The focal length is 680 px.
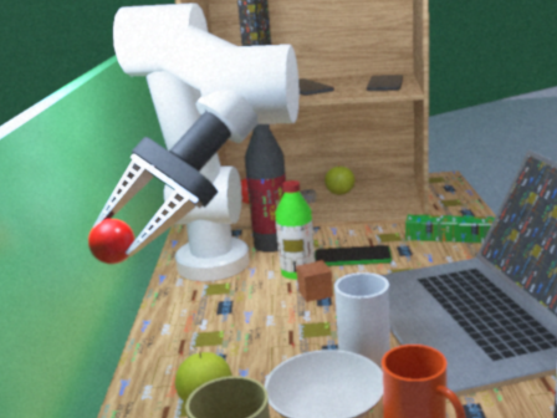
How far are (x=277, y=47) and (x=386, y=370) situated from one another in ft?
1.423

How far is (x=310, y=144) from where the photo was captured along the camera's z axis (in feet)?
5.350

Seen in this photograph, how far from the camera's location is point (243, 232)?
1439mm

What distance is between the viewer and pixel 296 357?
89.9cm

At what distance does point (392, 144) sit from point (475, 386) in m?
0.847

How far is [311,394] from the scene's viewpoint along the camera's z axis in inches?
34.67

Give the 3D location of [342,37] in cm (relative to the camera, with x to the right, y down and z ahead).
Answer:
(14.5, -38.8, 153.3)

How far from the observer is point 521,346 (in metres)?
0.924

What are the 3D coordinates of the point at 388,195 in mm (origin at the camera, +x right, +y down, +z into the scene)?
(253, -30, 1547)

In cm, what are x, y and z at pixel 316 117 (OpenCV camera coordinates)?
(9.0, -21.7, 160.5)

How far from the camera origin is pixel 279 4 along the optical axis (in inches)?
59.94

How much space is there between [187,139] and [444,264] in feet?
1.784

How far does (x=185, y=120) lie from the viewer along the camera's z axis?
1.097 meters

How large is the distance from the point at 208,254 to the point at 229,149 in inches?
18.71

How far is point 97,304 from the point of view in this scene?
1040 millimetres

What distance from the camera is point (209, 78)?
0.888 m

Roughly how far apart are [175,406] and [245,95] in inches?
16.36

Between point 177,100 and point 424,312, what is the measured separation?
508mm
